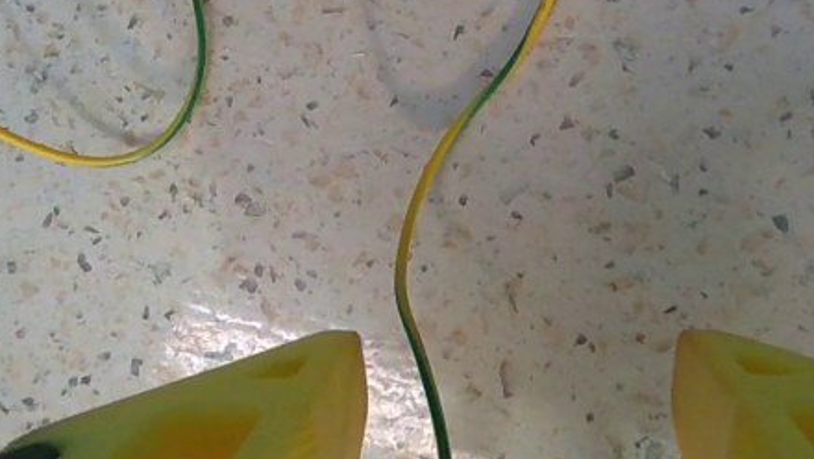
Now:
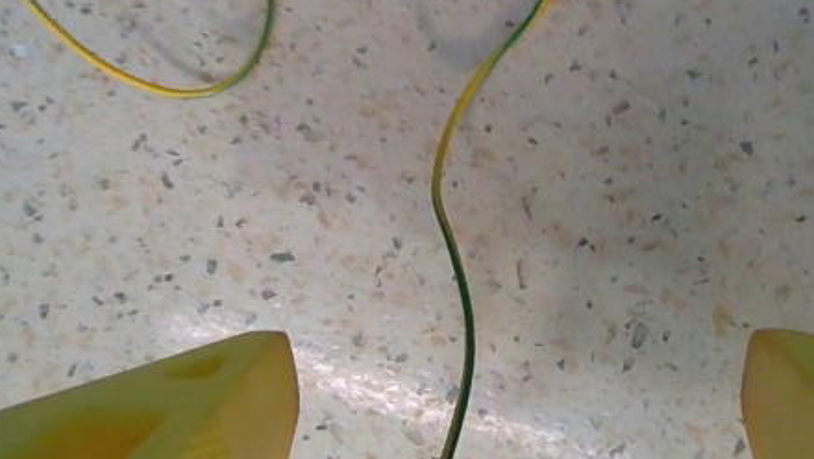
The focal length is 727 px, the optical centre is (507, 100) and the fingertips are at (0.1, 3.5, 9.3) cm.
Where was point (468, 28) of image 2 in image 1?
[437, 78]
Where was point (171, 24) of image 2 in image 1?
[88, 77]
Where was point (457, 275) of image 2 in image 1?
[424, 380]
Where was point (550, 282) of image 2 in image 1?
[541, 389]
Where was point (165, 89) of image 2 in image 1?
[78, 156]
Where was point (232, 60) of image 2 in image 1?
[159, 117]
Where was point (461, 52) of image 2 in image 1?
[429, 108]
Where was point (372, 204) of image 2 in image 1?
[325, 292]
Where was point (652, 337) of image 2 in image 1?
out of view
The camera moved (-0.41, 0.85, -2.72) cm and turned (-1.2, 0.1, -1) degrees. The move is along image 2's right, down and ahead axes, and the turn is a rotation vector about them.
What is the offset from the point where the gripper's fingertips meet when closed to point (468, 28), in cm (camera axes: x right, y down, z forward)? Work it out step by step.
In image 1: (437, 78)
Lens distortion: small
Without the rotation = (437, 78) rotated by (1.2, -0.1, 1) degrees = (436, 62)
Shift in y = 62 - 28 = 34 px
Pixels from centre = 62 - 100 = -38 px
Depth = (focal length * move down - pixels from centre * move ahead) / shift = (727 * 0.85 - (-38) * (-2.72)) / 34 = (617.95 - 103.36) / 34 = 514.59 / 34 = 15.1 cm
Right of the camera = (x - centre x) * depth / focal length = (468 - 507) * 15.1 / 727 = -0.8 cm
Down from the camera = (y - centre y) * depth / focal length = (28 - 100) * 15.1 / 727 = -1.5 cm
Offset = (right, down, depth) - fingertips = (-0.8, -1.5, 15.1) - (0.1, 3.5, 9.3) = (-0.9, -5.0, 5.8) cm
Between the fingers? no
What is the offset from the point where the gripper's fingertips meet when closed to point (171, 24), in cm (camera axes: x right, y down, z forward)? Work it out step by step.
In image 1: (88, 77)
Lens distortion: small
Without the rotation = (88, 77) rotated by (1.2, -0.1, 1) degrees = (86, 54)
Shift in x = 86 - 171 = -85 px
Pixels from centre = 86 - 507 = -421 px
Depth = (focal length * move right - pixels from centre * move ahead) / shift = (727 * (-0.41) - (-421) * (-2.72)) / (-85) = (-298.07 - 1145.12) / (-85) = -1443.19 / (-85) = 17.0 cm
Right of the camera = (x - centre x) * depth / focal length = (171 - 507) * 17.0 / 727 = -7.9 cm
Down from the camera = (y - centre y) * depth / focal length = (24 - 100) * 17.0 / 727 = -1.8 cm
Offset = (right, down, depth) - fingertips = (-7.9, -1.8, 17.0) - (0.1, 3.5, 9.3) = (-8.0, -5.3, 7.7) cm
Between the fingers? no
